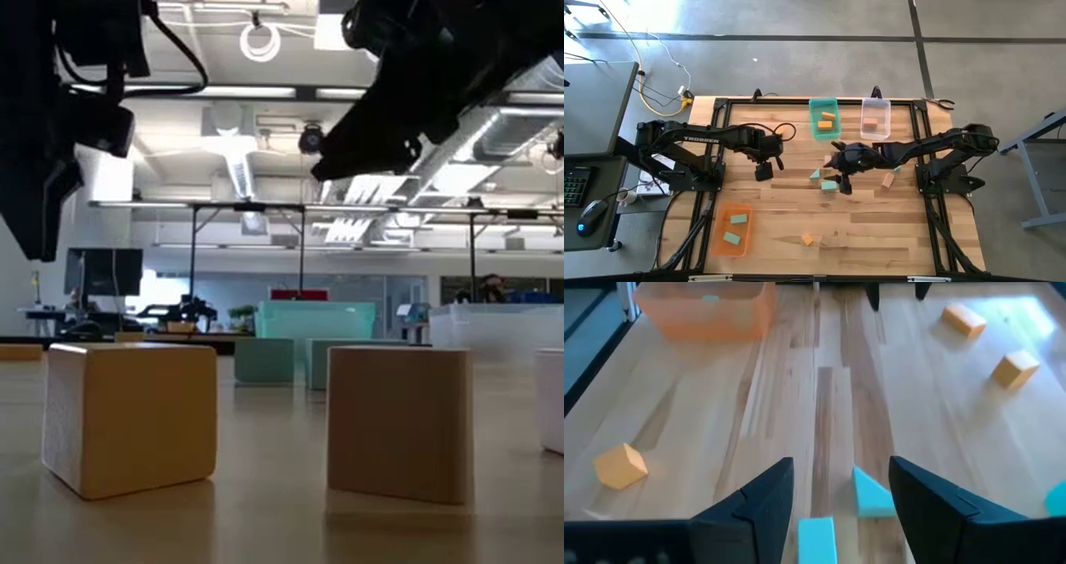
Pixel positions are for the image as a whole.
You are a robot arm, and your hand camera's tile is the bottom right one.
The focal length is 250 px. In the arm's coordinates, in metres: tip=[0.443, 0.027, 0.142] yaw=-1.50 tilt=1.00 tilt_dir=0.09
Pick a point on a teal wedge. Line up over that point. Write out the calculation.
Teal wedge: at (871, 494)
Going straight down, the gripper lands at: (838, 542)
Gap right in the image ≈ 0.029 m
Gap up in the image ≈ 0.033 m
Image right, in the arm's axes = (cos(yaw), sin(yaw)) = (cos(-1.50), sin(-1.50)) = (0.071, -0.997)
Image up, in the arm's axes = (-sin(yaw), cos(yaw)) = (0.997, 0.071)
Move = gap right × image right + gap up × image up = 0.029 × (0.071, -0.997) + 0.033 × (0.997, 0.071) = (0.035, -0.027) m
Target = tip + move = (0.443, 0.027) + (0.035, -0.027) = (0.478, 0.000) m
Distance to move = √(0.035² + (-0.027)²) = 0.044 m
Lined up before the move (within 0.02 m)? 0.044 ≥ 0.02, so no
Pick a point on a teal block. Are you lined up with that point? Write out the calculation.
Teal block: at (816, 539)
Going straight down, the gripper lands at: (838, 542)
Gap right in the image ≈ -0.018 m
Gap up in the image ≈ -0.004 m
Image right, in the arm's axes = (cos(yaw), sin(yaw)) = (cos(-1.50), sin(-1.50)) = (0.071, -0.997)
Image up, in the arm's axes = (-sin(yaw), cos(yaw)) = (0.997, 0.071)
Move = gap right × image right + gap up × image up = -0.018 × (0.071, -0.997) + (-0.004) × (0.997, 0.071) = (-0.005, 0.018) m
Target = tip + move = (0.443, 0.027) + (-0.005, 0.018) = (0.438, 0.045) m
Distance to move = √((-0.005)² + 0.018²) = 0.019 m
Lined up (within 0.02 m)? 0.019 < 0.02, so yes
